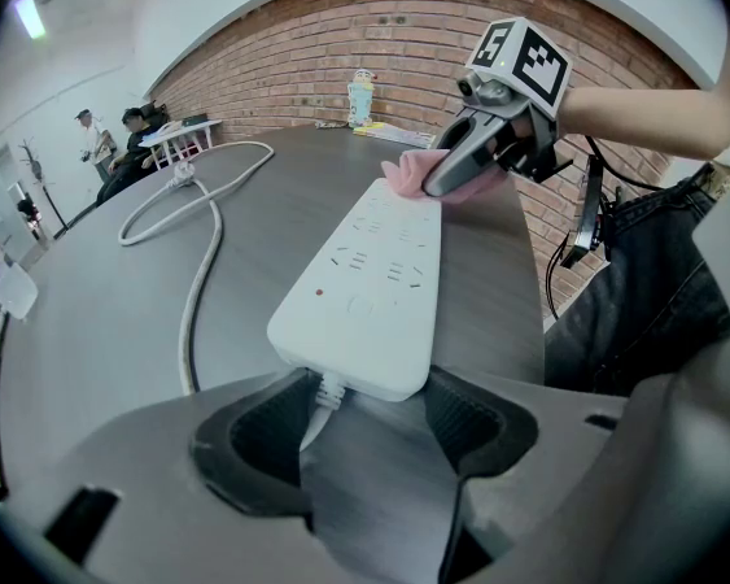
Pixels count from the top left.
So how far away from us is pixel [407, 331] in this picture? Answer in mm.
Approximately 101 millimetres

I'm wondering how far pixel [527, 229] is from the power strip at [368, 284]. Answer in mm.
Approximately 302 millimetres

Does the power strip at [368, 284] appear closer to the camera than pixel [494, 277] in this picture? (Y/N)
Y

If I'm looking through this camera, how far away is pixel [472, 242]? Answer in mm.
Approximately 207 millimetres

Estimate the distance between the camera and pixel [352, 117]. Answer in mm.
Approximately 575 millimetres

If you measured from the camera, would pixel [394, 201] or pixel [365, 135] be closer?
Pixel [394, 201]

